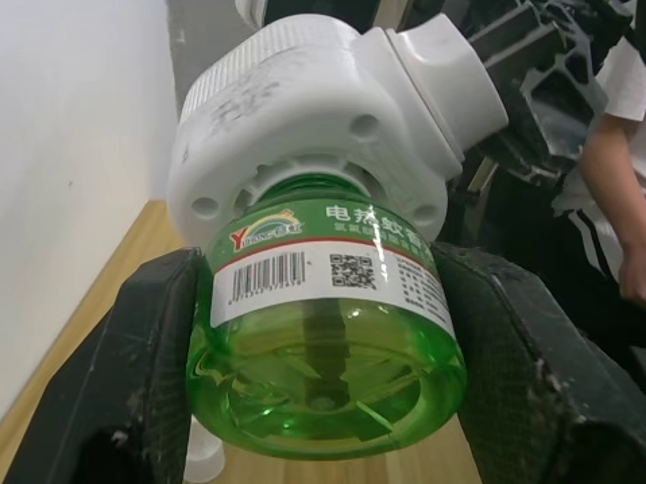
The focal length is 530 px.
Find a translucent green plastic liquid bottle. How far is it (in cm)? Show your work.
Position in the image: (324, 356)
Edges: (189, 356), (440, 287)
Size in the image = sqrt((440 - 189)^2 + (356 - 287)^2) = 260 px
Actual size ≈ 3.8 cm
Depth = focal length * actual size / size in the image = 530 * 3.8 / 260 = 7.7 cm
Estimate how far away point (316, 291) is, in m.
0.07
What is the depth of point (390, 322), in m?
0.07
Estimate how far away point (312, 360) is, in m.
0.07
